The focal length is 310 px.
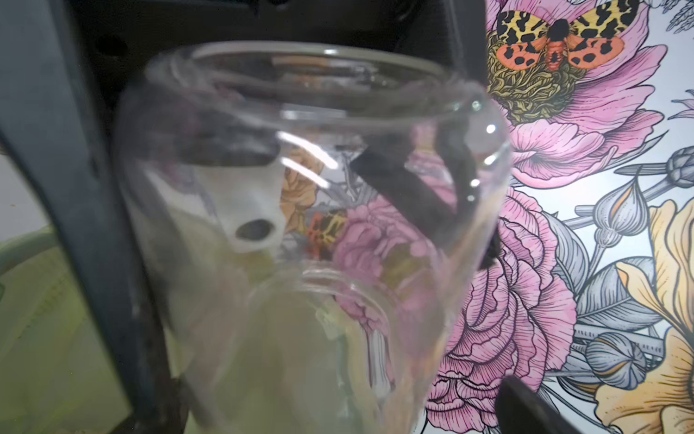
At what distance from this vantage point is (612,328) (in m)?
0.346

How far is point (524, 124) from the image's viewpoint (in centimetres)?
41.5

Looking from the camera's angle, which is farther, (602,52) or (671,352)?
(602,52)

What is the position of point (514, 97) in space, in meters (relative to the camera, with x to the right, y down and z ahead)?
(0.228, -0.152, 0.424)

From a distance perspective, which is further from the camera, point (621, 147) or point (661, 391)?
point (621, 147)

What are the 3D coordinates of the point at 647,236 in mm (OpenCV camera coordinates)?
(329, 19, 345)

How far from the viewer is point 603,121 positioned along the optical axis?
37.8cm

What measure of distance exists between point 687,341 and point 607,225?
12.4 centimetres

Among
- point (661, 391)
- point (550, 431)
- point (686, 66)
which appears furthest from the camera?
point (686, 66)

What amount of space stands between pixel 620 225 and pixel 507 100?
0.195m

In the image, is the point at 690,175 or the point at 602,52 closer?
the point at 690,175

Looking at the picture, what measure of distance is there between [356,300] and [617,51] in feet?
1.640

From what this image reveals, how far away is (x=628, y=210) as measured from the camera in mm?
356

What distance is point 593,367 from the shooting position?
1.140ft

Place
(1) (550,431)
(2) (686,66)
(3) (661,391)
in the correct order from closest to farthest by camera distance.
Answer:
(1) (550,431), (3) (661,391), (2) (686,66)

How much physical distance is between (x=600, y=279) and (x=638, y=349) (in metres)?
0.072

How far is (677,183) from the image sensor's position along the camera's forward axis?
0.342 metres

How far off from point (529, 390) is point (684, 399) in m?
0.387

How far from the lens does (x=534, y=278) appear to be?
383 mm

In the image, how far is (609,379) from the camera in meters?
0.341

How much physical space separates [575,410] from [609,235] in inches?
7.29

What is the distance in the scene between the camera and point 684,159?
0.342 m

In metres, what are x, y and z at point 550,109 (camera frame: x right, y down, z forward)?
(0.263, -0.130, 0.404)
